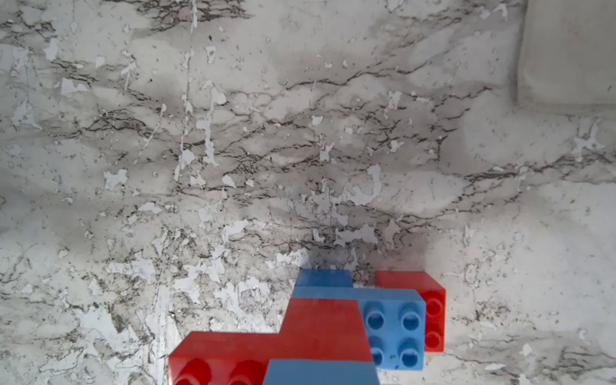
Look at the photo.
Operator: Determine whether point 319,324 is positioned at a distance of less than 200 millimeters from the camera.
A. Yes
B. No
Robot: A
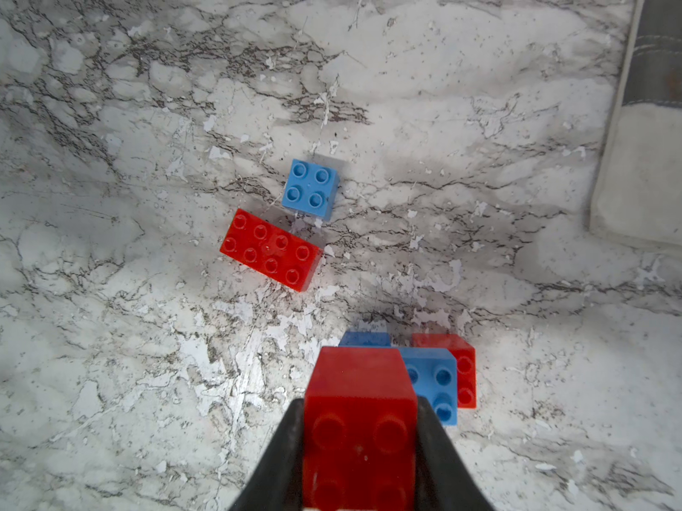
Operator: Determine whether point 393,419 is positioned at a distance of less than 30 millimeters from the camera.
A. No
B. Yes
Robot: A
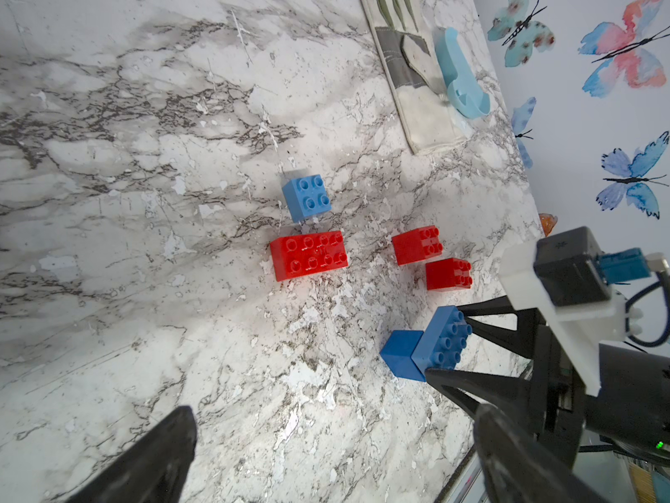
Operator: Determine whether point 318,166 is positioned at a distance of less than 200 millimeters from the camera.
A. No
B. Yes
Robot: A
